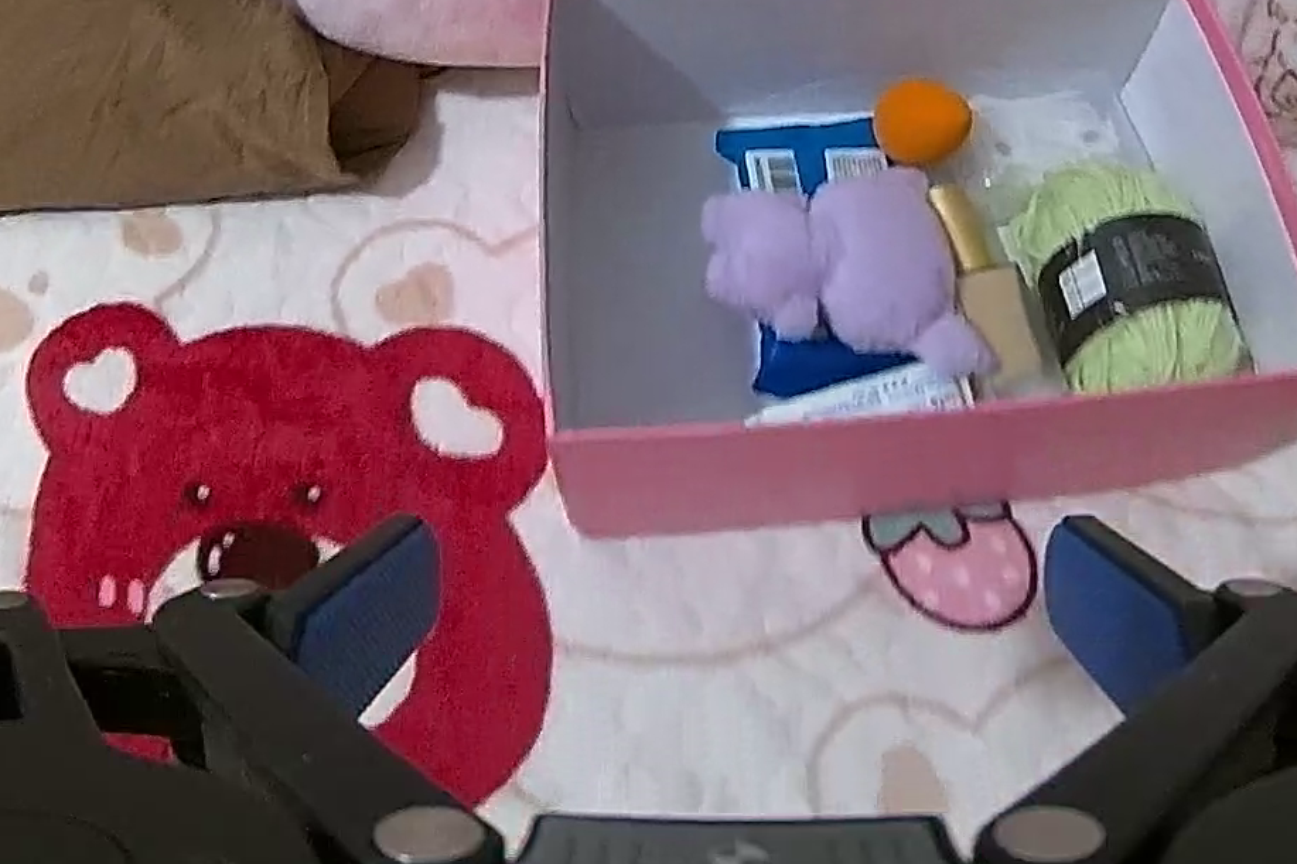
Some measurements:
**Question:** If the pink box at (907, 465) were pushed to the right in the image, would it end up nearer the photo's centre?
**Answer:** no

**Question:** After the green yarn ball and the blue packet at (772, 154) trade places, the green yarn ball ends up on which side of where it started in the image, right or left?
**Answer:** left

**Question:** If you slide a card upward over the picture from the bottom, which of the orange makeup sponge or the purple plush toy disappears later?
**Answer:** the orange makeup sponge

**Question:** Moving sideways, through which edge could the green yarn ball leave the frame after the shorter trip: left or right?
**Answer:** right

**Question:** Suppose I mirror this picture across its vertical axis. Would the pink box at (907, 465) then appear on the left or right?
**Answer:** left

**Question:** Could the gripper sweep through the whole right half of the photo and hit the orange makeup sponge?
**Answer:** yes

